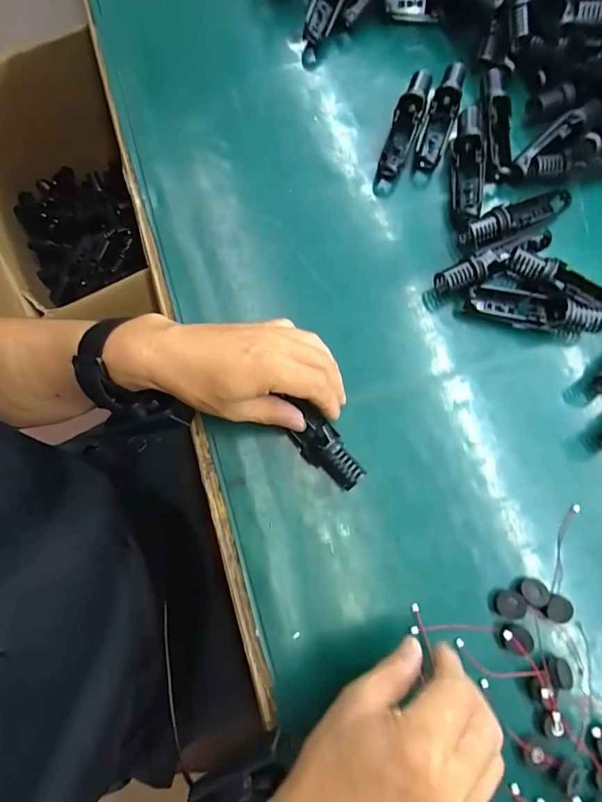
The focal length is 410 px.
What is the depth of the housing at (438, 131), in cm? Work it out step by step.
Edge pixels: (459, 61), (418, 185)
Actual span ~ 13.6 cm
Apparent span = sqrt((459 - 418)**2 + (185 - 61)**2) = 131 px
Depth = focal length * actual span / apparent span = 410 * 13.6 / 131 = 42.6 cm
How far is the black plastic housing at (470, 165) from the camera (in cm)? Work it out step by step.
Edge pixels: (470, 106), (465, 226)
Actual span ~ 12.2 cm
Apparent span = sqrt((470 - 465)**2 + (226 - 106)**2) = 120 px
Depth = focal length * actual span / apparent span = 410 * 12.2 / 120 = 41.7 cm
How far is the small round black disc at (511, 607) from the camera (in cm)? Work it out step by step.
Edge pixels: (493, 606), (527, 606)
Actual span ~ 2.7 cm
Apparent span = 527 - 493 = 34 px
Depth = focal length * actual span / apparent span = 410 * 2.7 / 34 = 32.6 cm
